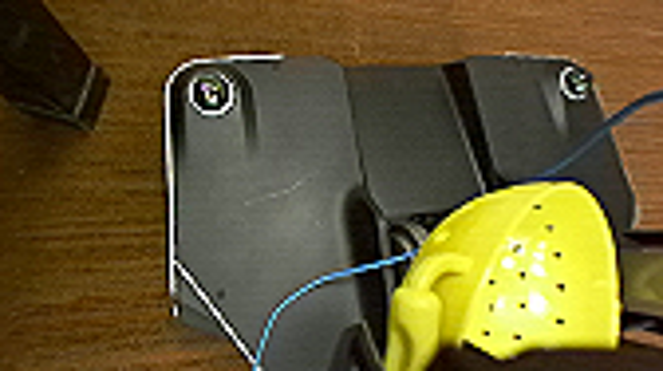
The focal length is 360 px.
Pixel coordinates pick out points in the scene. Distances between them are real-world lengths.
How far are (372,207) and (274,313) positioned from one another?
157 millimetres

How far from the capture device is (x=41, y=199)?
60.6cm

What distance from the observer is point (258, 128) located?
0.443 meters

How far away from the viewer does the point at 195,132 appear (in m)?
0.424

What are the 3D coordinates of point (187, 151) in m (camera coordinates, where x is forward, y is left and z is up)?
(0.416, 0.167, 0.040)

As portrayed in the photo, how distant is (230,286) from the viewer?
1.264 feet

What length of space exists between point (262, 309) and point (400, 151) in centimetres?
27.8

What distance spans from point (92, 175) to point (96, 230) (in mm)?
98

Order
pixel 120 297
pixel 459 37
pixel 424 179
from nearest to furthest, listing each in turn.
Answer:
pixel 424 179, pixel 120 297, pixel 459 37

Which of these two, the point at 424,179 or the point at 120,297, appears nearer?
the point at 424,179

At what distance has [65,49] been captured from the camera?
57.5cm

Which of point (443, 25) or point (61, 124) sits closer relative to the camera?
point (61, 124)

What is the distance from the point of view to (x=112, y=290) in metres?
0.624

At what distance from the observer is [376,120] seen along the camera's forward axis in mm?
516

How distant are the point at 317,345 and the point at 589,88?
1.893 ft

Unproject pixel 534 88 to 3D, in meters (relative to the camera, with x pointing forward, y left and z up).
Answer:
(0.550, -0.314, 0.150)

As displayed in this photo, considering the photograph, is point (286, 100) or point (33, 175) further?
point (33, 175)

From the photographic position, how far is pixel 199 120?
42.9cm

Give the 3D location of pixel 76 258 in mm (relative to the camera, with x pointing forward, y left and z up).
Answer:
(632, 449, -128)

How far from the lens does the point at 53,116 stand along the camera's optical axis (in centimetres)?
62.0

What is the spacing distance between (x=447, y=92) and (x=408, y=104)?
73 millimetres

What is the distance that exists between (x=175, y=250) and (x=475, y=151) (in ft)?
1.376

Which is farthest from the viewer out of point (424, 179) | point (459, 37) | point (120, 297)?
point (459, 37)
